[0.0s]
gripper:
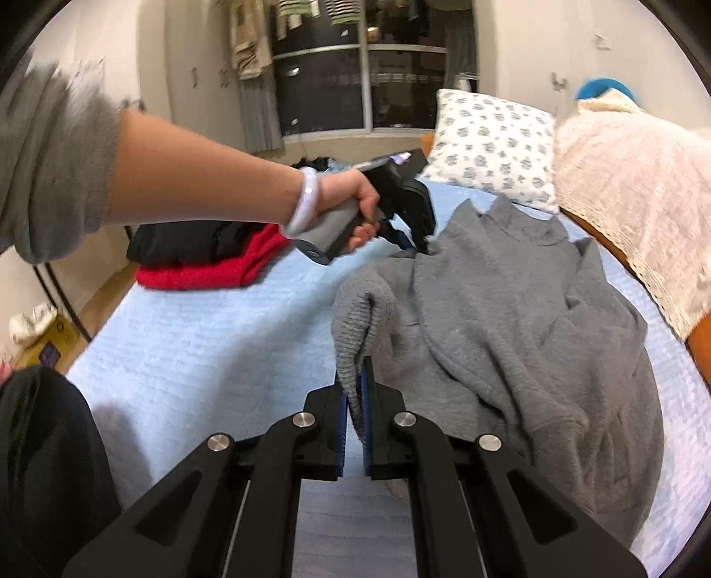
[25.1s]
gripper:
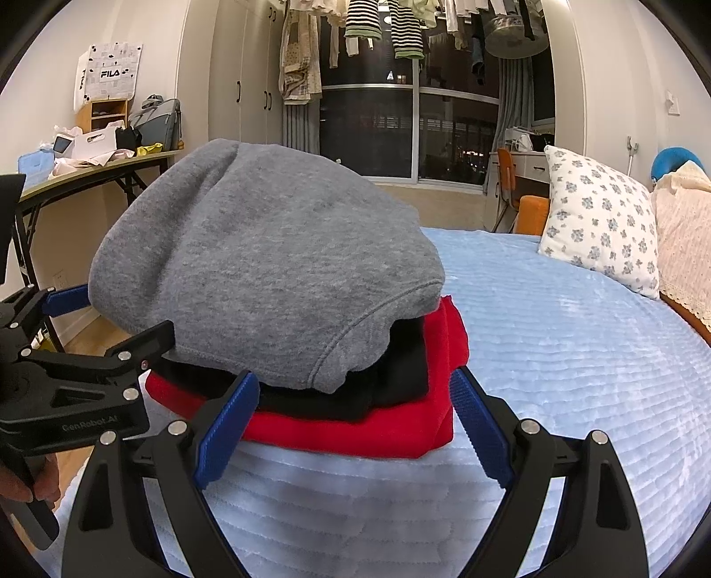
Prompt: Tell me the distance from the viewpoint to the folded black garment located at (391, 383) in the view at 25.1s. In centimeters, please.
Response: 19.0 cm

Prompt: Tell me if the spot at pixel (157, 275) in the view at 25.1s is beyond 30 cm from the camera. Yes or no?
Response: no

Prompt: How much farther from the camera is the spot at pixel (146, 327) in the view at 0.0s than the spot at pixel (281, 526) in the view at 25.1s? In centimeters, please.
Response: 24.7 cm

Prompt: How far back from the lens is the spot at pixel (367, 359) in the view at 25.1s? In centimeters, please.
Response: 14.4 cm

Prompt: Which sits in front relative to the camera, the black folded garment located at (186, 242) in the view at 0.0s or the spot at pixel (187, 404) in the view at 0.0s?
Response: the spot at pixel (187, 404) in the view at 0.0s

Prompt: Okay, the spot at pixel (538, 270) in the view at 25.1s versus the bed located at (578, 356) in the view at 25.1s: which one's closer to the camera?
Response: the bed located at (578, 356) in the view at 25.1s

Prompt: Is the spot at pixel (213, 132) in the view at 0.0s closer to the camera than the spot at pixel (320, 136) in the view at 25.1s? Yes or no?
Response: yes

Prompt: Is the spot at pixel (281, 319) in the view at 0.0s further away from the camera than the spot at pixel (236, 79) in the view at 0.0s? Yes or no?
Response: no

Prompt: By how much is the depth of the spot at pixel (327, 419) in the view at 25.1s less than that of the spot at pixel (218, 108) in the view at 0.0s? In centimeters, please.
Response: 143.5 cm

